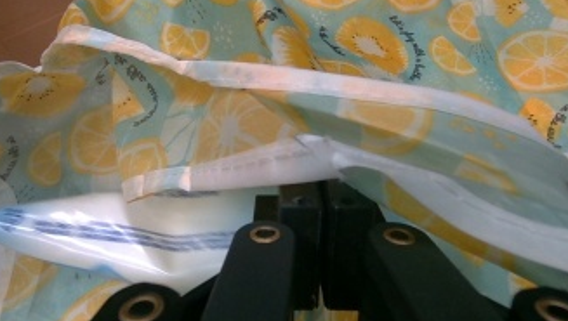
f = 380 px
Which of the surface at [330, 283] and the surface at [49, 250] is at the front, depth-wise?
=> surface at [330, 283]
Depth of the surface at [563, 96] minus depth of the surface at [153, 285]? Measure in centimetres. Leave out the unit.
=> 14.4
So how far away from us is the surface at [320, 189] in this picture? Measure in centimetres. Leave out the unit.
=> 9.1
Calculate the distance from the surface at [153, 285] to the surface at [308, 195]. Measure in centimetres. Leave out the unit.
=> 3.8
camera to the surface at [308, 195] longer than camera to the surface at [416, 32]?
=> no
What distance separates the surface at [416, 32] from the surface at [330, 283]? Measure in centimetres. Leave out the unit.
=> 21.0
